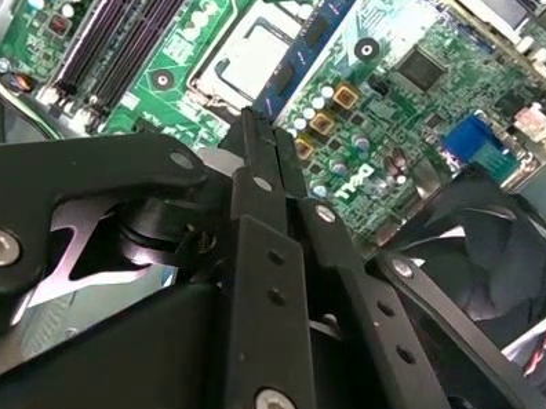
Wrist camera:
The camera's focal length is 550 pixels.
[request] Tell me the distance from the viewpoint to the spot at (246, 14). Round it. Say it as you would aloud.
[reply] Twenty-six centimetres.
[request] How far back from the lens is the spot at (95, 384)? Round it. Say it as you would aloud.
[reply] Six centimetres.
[request] From the camera's point of view, is the spot at (19, 113) more than 20 centimetres away? Yes or no?
[reply] Yes.
[request] What's the as-the-crow-flies distance from the spot at (265, 24) to the spot at (95, 384)? Round it. Say it as you would aloud.
[reply] Twenty-three centimetres.
[request] How far does the spot at (255, 33) lie from the point of view of this shot? Round it. Say it as you would aloud.
[reply] Twenty-seven centimetres.
[request] Measure the straight-line distance from the spot at (39, 3) to the spot at (138, 4). Round it. Say it as you would aloud.
[reply] Five centimetres.
[request] How far away does the spot at (138, 4) sit from the point where this was shot? Round it. Say it as you would aloud.
[reply] Twenty-six centimetres.
[request] Checking: how far is the spot at (19, 113) from the spot at (255, 33)? Round it. Say it as you would aloud.
[reply] Fourteen centimetres.
